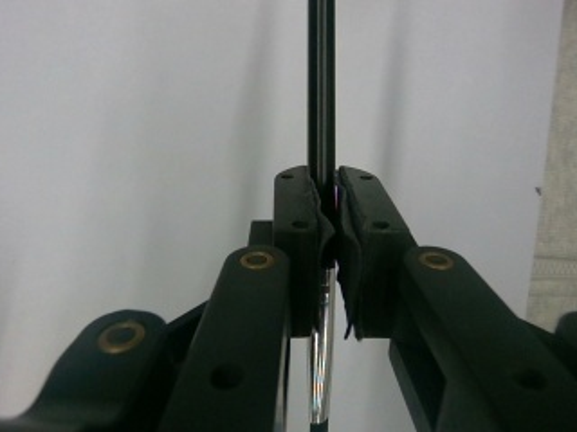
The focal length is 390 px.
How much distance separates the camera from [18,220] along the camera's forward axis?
175 millimetres

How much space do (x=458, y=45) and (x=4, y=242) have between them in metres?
0.225

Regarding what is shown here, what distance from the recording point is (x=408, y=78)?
180mm

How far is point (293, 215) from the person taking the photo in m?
0.085

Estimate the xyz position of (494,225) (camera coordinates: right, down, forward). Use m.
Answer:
(0.092, 0.004, 0.172)

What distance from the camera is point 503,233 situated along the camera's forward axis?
0.171m

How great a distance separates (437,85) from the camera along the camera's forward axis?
0.179 meters

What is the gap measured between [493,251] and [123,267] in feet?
0.533

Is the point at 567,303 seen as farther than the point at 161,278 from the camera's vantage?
Yes

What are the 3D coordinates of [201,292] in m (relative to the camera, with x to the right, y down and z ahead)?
(-0.038, 0.033, 0.170)

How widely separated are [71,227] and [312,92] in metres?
0.133

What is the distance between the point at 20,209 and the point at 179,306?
8.4 cm

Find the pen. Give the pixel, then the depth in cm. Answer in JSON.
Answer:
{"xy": [321, 89], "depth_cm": 9.6}

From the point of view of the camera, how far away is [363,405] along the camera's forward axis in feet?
0.537

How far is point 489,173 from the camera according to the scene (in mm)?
174

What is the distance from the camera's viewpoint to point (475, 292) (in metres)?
0.065
